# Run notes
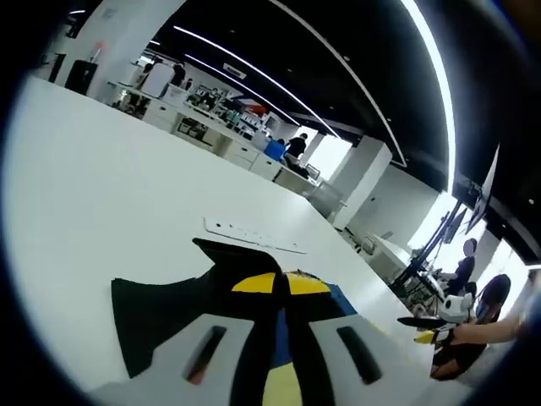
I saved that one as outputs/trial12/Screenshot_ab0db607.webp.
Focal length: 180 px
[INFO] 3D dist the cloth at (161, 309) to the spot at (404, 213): 5.1 metres
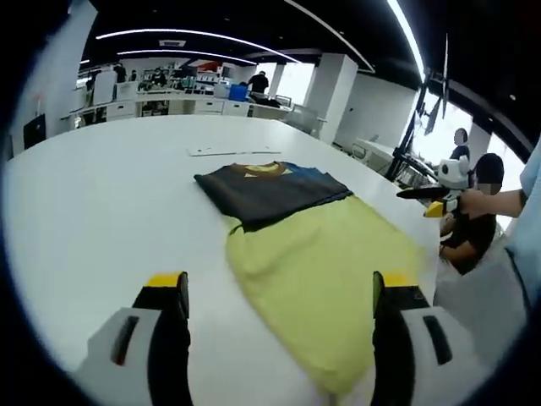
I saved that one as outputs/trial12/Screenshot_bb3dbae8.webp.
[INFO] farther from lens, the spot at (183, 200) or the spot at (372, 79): the spot at (372, 79)
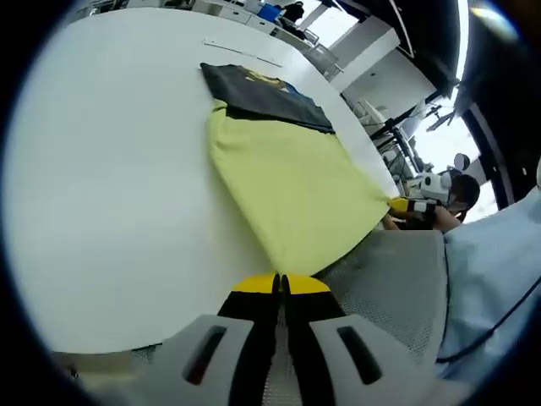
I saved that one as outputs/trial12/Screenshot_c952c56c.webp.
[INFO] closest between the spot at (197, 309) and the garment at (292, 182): the spot at (197, 309)
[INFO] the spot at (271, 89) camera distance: 0.3 metres
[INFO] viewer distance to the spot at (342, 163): 0.4 metres
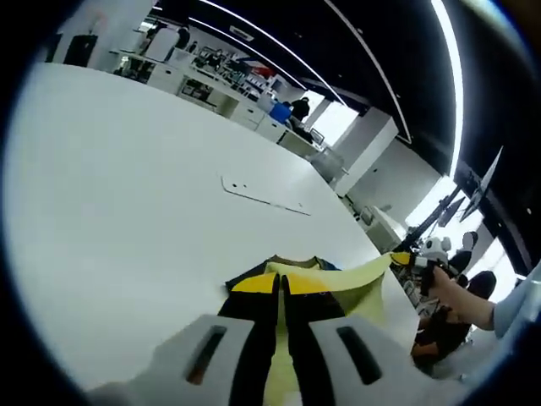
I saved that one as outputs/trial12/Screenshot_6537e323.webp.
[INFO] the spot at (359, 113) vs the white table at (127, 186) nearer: the white table at (127, 186)
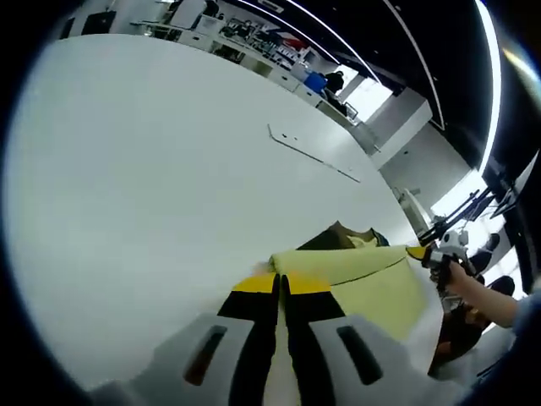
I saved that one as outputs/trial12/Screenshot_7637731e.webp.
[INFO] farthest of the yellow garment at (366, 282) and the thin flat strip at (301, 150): the thin flat strip
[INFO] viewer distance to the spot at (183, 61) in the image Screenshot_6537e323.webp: 1.3 metres
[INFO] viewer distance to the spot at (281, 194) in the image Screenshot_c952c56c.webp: 0.2 metres
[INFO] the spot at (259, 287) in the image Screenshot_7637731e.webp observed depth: 0.1 metres
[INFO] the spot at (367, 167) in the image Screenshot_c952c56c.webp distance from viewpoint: 0.5 metres
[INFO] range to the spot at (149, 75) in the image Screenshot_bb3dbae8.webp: 3.2 metres
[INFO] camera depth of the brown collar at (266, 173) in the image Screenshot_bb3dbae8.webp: 0.4 metres
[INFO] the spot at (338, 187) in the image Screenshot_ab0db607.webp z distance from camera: 4.4 metres
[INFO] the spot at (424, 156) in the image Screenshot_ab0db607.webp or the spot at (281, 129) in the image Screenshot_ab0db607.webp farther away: the spot at (281, 129) in the image Screenshot_ab0db607.webp
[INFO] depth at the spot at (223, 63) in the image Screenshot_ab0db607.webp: 4.5 metres
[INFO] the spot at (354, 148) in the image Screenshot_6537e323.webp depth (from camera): 4.1 metres
